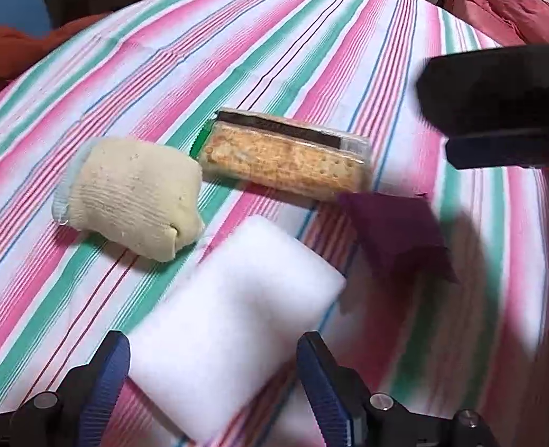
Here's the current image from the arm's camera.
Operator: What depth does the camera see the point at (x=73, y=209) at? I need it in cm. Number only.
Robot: 14.2
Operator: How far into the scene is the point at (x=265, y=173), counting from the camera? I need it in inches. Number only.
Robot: 7.1
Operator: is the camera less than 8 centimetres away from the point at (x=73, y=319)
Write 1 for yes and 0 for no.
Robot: 0
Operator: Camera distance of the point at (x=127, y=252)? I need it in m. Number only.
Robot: 0.157
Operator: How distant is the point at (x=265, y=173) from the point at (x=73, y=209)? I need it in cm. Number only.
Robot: 10.4
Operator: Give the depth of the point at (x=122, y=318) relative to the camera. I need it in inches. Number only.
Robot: 5.5
